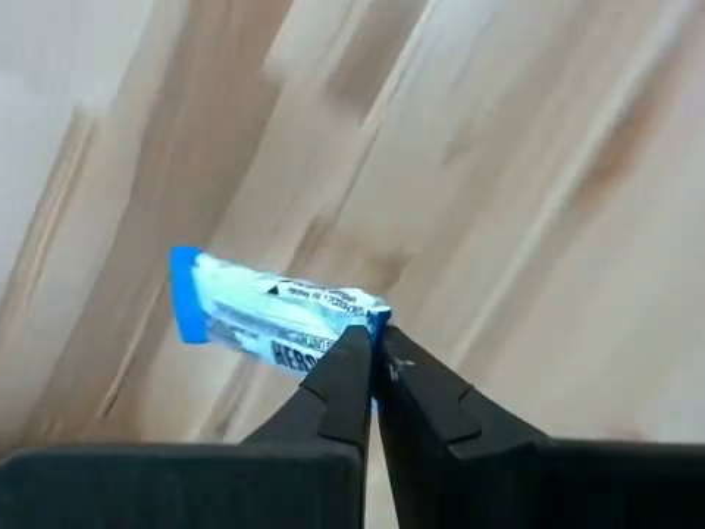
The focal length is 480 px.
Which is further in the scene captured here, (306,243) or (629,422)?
(629,422)

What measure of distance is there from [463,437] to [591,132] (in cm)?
16.7

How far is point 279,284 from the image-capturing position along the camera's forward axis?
12.0 centimetres

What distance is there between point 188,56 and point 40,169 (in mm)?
72

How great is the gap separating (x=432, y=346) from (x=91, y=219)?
0.15 m

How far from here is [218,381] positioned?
203 mm

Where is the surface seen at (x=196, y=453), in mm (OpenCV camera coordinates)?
(-12, 14, 35)

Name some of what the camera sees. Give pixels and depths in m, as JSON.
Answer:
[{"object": "slim candy bar", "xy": [273, 324], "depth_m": 0.122}]

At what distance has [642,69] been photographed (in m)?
0.18

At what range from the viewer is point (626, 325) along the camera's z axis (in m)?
0.21

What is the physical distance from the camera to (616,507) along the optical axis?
37 mm

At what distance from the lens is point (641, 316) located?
20.9 centimetres

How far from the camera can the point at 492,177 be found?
0.19 m

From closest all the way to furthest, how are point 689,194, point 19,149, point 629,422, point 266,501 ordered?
point 266,501 < point 19,149 < point 689,194 < point 629,422

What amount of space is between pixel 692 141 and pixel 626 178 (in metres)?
0.03

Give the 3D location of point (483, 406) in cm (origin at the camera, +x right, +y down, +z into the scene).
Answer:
(1.9, 2.1, 7.0)

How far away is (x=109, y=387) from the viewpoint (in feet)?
0.66

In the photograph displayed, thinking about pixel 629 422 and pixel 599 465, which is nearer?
pixel 599 465
